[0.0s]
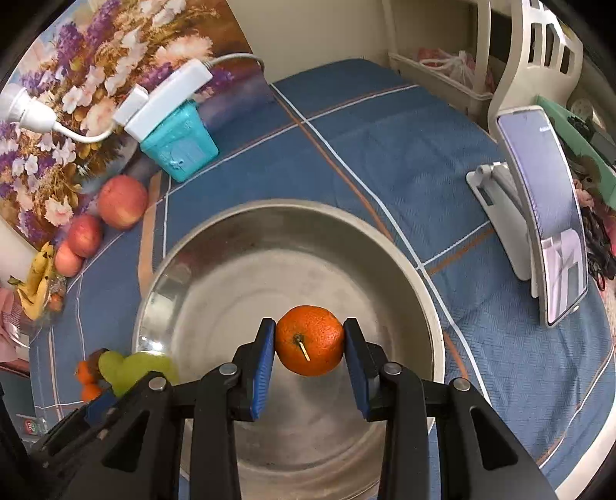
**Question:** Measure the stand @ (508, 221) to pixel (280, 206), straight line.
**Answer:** It's about 19.1 cm.

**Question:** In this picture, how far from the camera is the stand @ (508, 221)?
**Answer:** 14.3 cm, roughly.

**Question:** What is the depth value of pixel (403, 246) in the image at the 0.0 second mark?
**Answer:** 16.3 cm from the camera.

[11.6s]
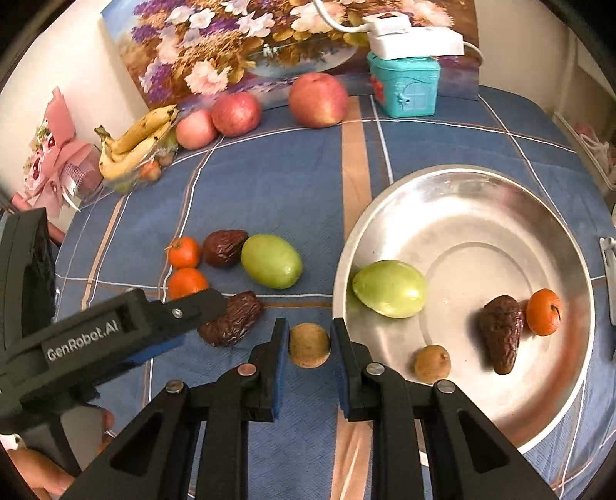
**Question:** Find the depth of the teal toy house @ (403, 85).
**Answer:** 19.8 cm from the camera.

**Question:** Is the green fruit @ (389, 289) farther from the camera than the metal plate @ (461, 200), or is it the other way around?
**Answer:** I think the metal plate.

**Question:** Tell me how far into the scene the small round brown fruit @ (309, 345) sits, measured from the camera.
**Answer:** The depth is 11.2 cm.

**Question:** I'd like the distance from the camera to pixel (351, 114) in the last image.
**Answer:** 26.6 cm.

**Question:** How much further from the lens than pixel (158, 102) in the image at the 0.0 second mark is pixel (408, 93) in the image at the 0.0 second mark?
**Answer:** That's about 6.3 cm.

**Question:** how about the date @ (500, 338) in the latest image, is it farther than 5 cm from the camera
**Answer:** Yes

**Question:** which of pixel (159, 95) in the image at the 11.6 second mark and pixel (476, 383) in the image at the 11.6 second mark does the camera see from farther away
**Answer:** Pixel (159, 95) in the image at the 11.6 second mark is the farther one.

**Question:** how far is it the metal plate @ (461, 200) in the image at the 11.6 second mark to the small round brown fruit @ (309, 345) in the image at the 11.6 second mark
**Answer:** Somewhere around 17.5 cm.

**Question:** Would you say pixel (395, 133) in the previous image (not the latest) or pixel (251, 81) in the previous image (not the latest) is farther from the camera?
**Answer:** It would be pixel (251, 81) in the previous image (not the latest).

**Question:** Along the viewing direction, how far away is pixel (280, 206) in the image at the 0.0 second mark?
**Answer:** Looks like 16.7 cm.

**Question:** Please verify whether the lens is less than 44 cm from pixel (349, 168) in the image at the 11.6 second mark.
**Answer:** Yes

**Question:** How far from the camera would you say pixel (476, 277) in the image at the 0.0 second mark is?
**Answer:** Maybe 14.1 cm.

